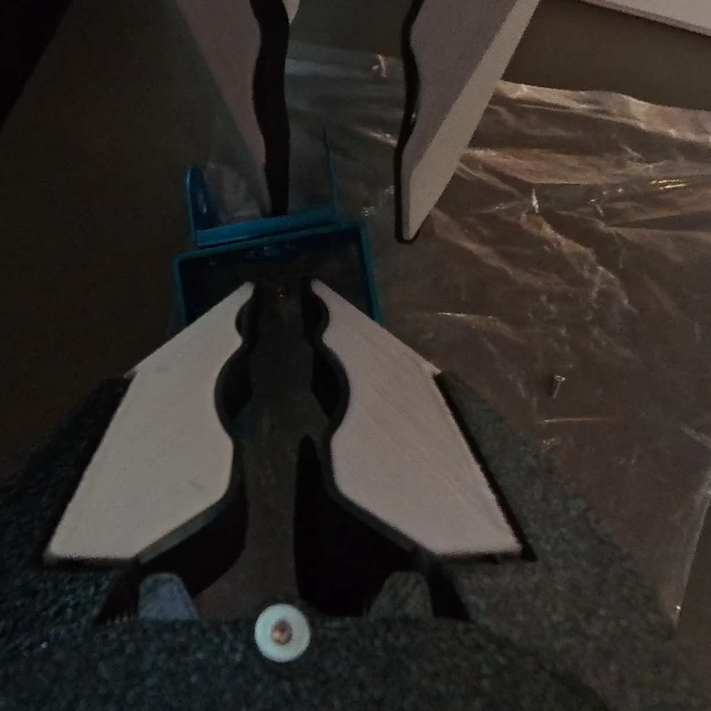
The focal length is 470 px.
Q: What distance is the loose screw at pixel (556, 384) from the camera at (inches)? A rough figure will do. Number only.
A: 6
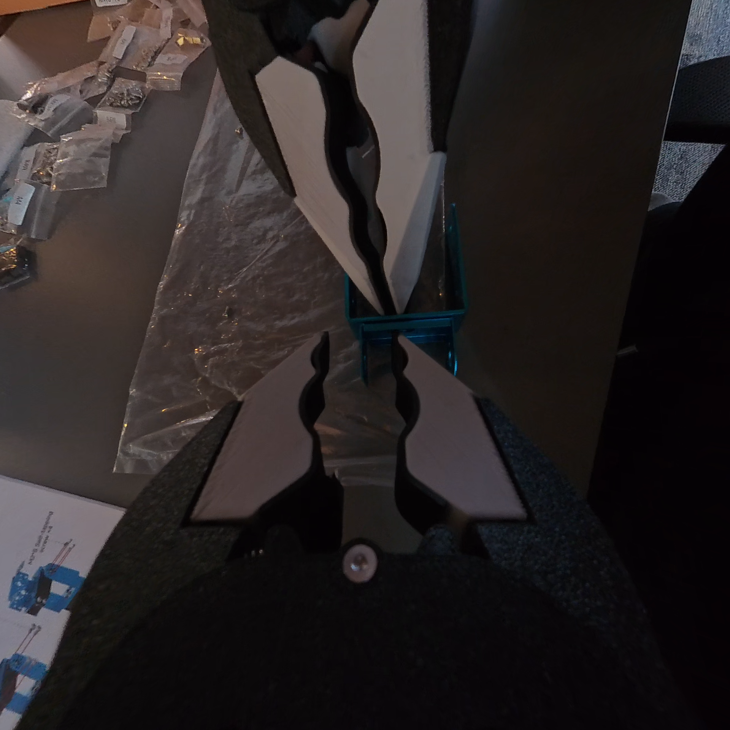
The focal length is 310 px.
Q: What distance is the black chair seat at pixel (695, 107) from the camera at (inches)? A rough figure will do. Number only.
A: 11
